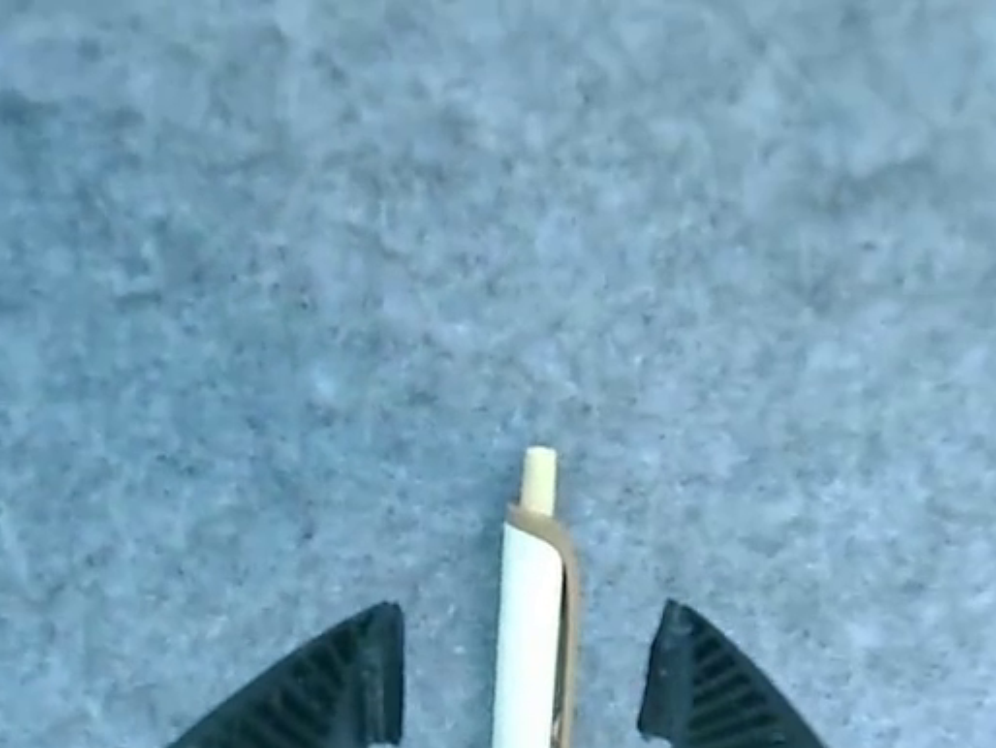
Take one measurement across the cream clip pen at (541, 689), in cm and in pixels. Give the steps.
Real size ≈ 1.4 cm
Opposite edges: (494, 686), (571, 691)
Size in the image = √((571 - 494)² + (691 - 686)²) = 77 px
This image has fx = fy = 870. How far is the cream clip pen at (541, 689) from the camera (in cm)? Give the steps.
Distance from the camera = focal length × real size / size in the image = 870 × 1.4 / 77 = 15.8 cm
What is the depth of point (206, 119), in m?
0.145
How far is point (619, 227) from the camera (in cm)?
14.6
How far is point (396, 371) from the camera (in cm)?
15.1
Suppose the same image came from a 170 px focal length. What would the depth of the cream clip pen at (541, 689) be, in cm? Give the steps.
Distance from the camera = focal length × real size / size in the image = 170 × 1.4 / 77 = 3.1 cm
